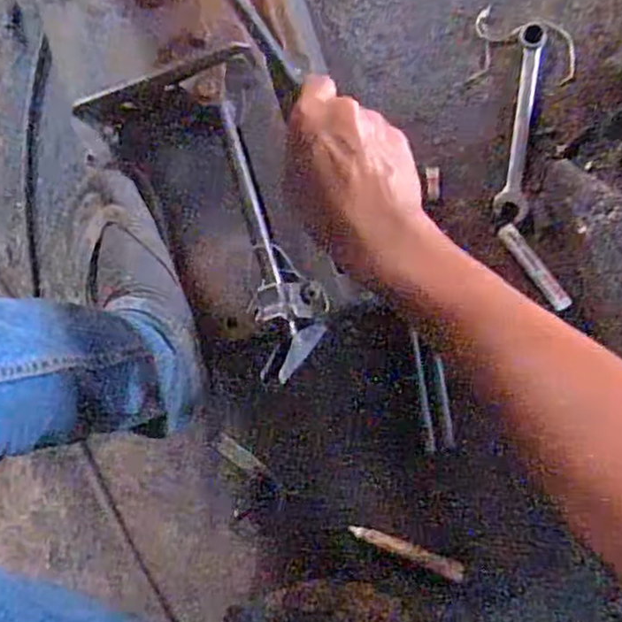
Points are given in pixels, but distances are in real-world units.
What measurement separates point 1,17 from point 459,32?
20.95 inches

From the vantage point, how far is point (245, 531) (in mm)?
704

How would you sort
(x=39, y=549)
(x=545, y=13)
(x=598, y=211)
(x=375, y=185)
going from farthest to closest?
(x=39, y=549), (x=545, y=13), (x=598, y=211), (x=375, y=185)

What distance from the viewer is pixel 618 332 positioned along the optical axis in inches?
23.95

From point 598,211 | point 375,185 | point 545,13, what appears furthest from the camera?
point 545,13

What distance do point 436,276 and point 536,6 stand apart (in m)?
0.44

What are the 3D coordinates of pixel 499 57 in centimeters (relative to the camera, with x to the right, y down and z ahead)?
(19.2, -25.8, 67.4)

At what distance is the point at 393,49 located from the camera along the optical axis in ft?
2.31

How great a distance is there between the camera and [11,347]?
1.348 ft

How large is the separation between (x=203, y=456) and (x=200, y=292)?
0.616ft

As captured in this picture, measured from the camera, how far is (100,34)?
70.5cm

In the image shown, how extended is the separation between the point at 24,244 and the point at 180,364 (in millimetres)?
323

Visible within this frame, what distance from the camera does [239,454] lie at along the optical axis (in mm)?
715

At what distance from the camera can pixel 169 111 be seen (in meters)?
0.62

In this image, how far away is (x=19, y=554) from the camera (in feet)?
2.52

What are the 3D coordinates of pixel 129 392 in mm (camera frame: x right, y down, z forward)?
(-140, 63, 511)

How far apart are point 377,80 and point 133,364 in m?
0.40

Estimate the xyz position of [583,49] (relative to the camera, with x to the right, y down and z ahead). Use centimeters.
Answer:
(27.4, -26.3, 66.6)

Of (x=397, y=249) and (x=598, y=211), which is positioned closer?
(x=397, y=249)

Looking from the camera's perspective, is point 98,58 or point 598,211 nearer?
point 598,211

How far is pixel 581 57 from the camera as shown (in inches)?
26.23

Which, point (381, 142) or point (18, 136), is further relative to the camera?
point (18, 136)

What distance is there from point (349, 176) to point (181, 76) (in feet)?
0.96
